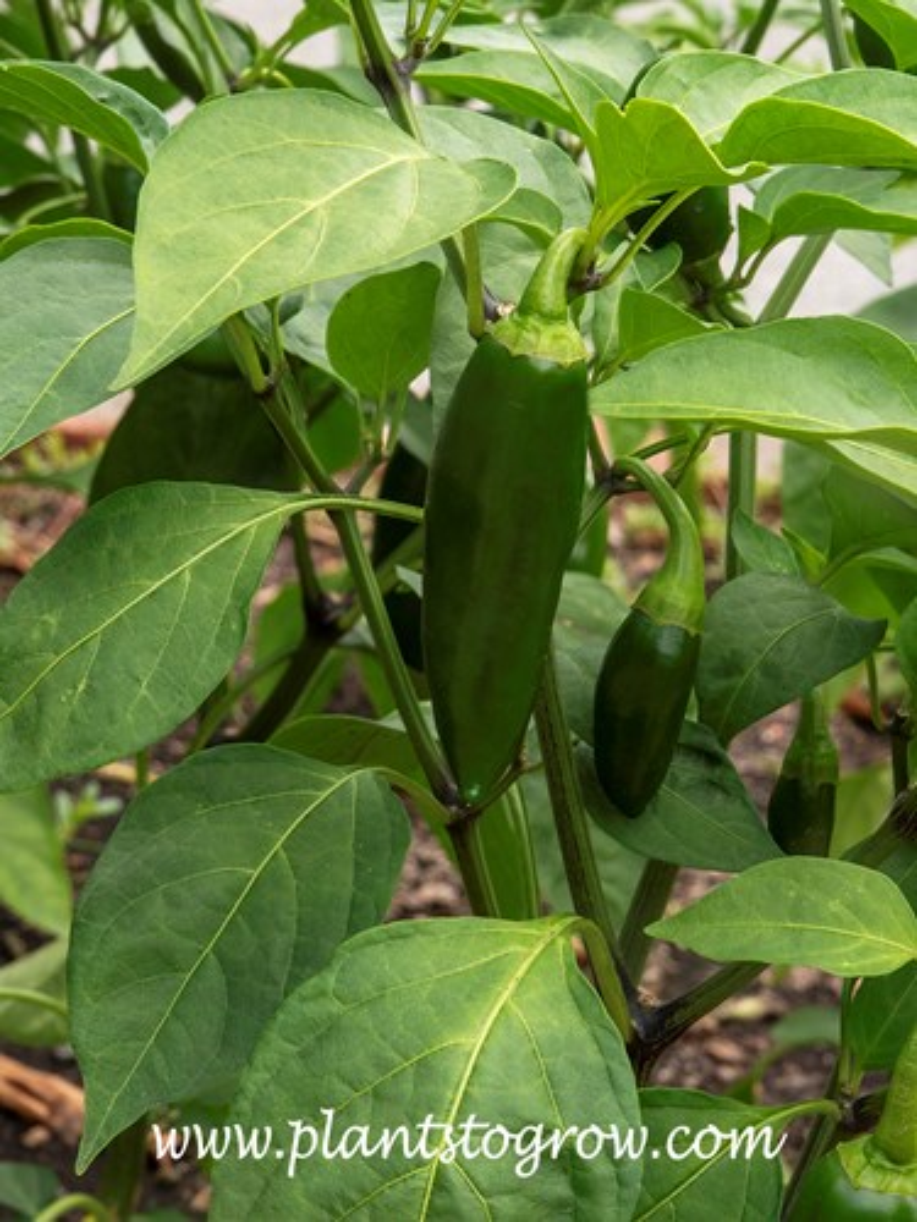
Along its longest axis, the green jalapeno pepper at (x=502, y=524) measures 10.1 centimetres.
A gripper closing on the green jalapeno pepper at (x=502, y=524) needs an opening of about 2.6 centimetres.
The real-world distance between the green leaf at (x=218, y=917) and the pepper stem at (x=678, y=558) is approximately 11.0 centimetres.
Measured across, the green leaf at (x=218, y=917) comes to 4.4 centimetres.
